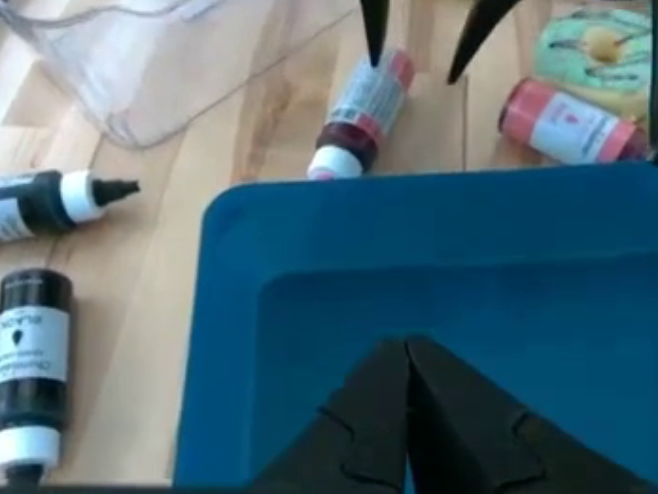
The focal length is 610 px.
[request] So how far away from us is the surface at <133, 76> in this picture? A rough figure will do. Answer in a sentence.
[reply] That's 427 mm.
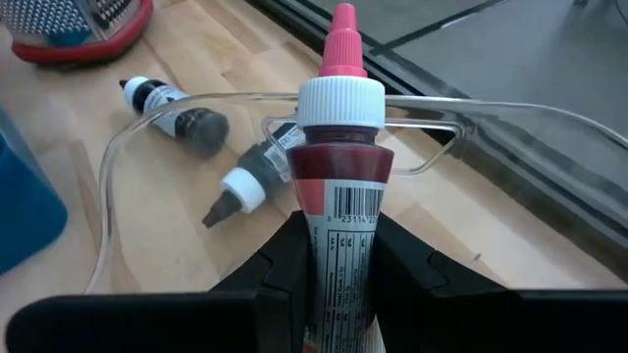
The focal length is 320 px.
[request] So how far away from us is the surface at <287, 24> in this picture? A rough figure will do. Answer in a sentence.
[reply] That's 362 mm.
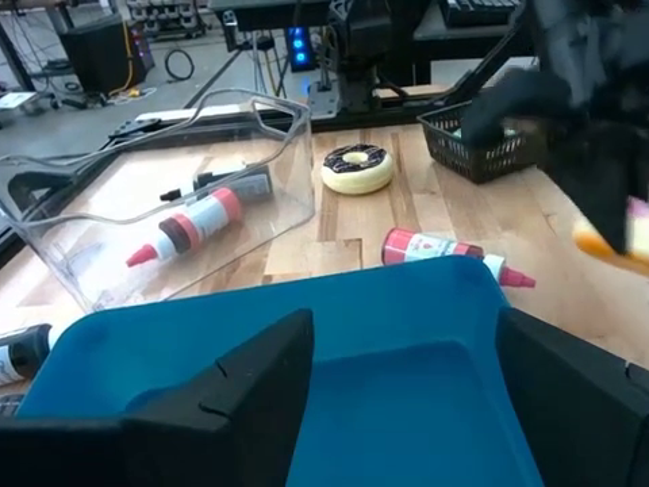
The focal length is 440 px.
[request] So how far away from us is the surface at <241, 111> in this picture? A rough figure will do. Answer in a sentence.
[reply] That's 711 mm.
